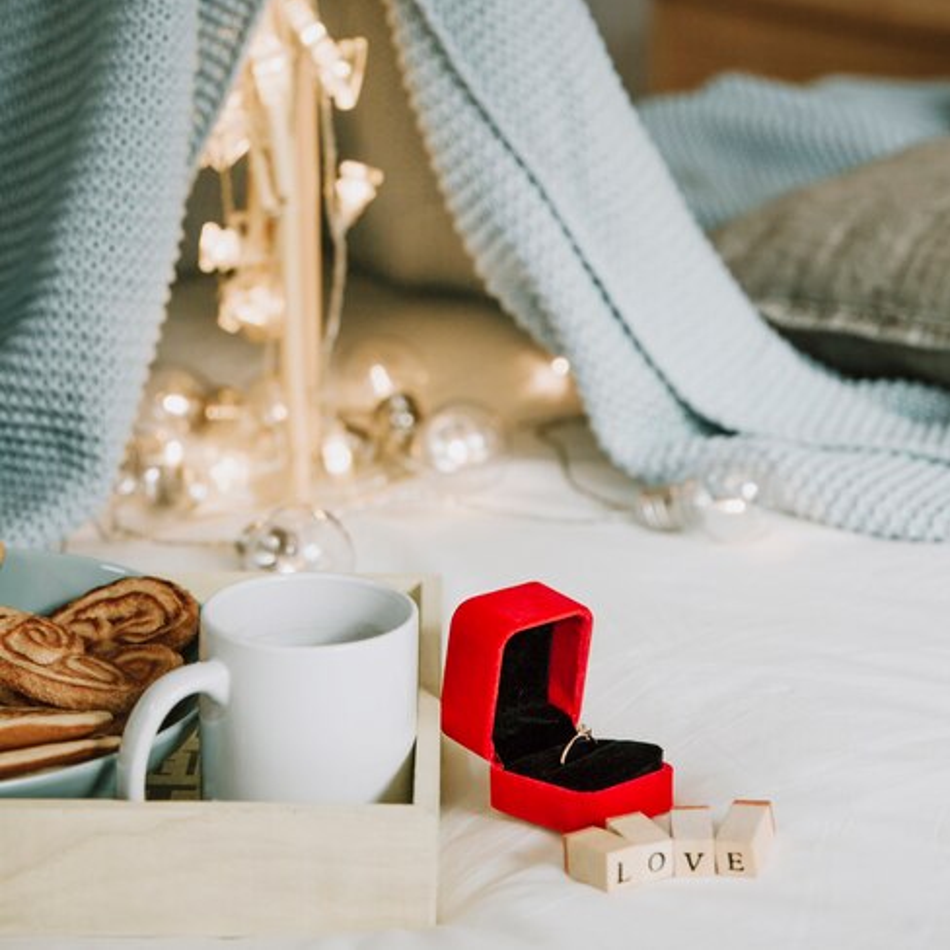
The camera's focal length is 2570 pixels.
For a two-finger grasp, how wide is the white mug? [inches]
I'd say 3.3 inches.
Measure the black velvet ring cushion for me, longest side. [inches]
2.4 inches.
I'm about to grab the red ring box. How wide is it? [inches]
Probably around 2.0 inches.
